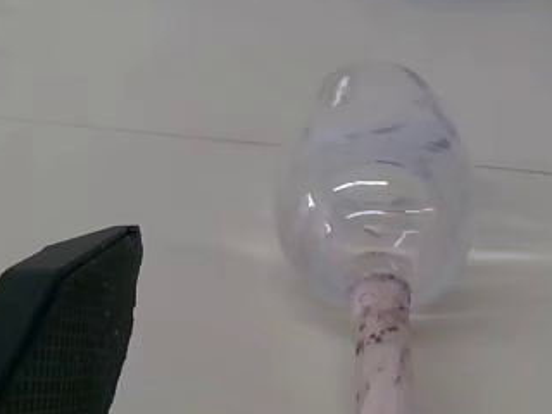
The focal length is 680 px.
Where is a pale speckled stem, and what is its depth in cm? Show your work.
Pixel: (380, 295)
Endpoints: (358, 370), (411, 368)
Span in pixels = √((411 − 358)² + (370 − 368)²) = 53 px
True span ≈ 1.2 cm
Depth = focal length × true span / span in pixels = 680 × 1.2 / 53 = 15.4 cm
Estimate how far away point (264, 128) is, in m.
0.31
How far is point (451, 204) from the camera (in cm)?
18.5
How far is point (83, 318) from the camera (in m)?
0.08
